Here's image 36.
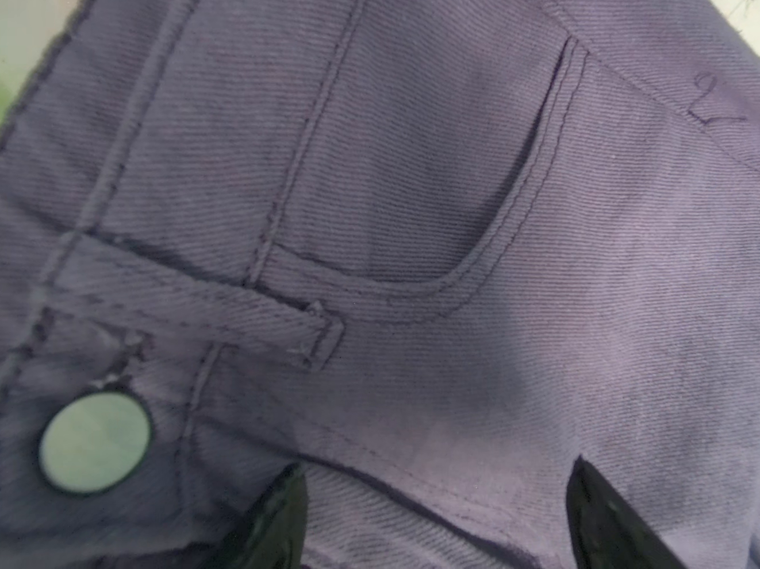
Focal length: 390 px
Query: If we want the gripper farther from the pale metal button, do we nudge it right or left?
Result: right
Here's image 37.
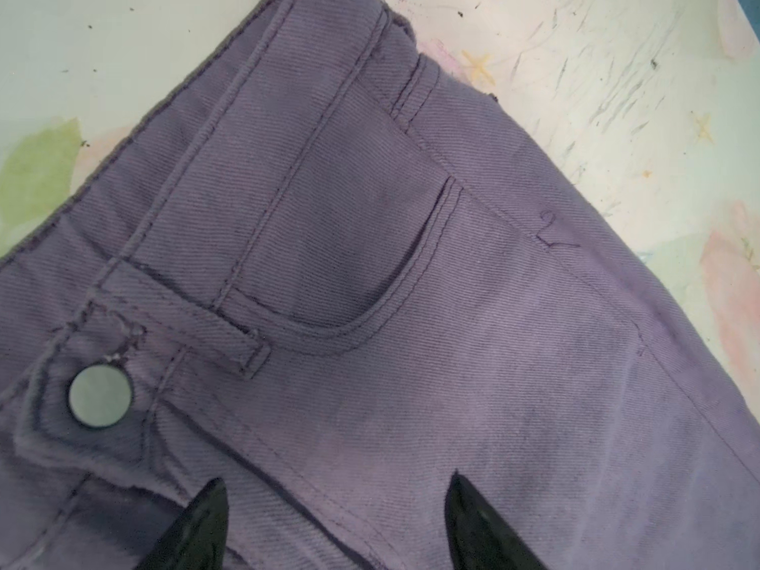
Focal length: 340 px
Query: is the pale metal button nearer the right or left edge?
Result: left
